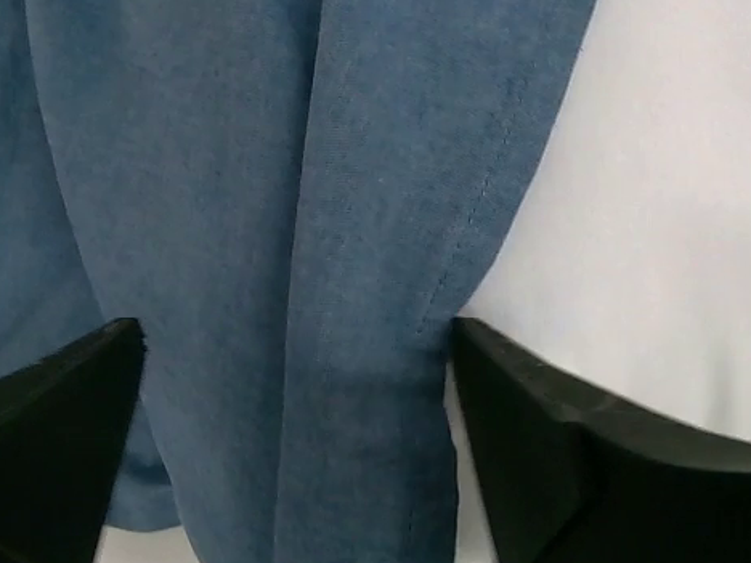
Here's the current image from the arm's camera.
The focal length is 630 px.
Is the gripper going to be short of the white pillow at pixel <698, 190> even after moving 0.065 metres in the direction it points?
Answer:
Nope
In the photo, does the white pillow at pixel <698, 190> appear to the left of the hand?
Answer:
Nope
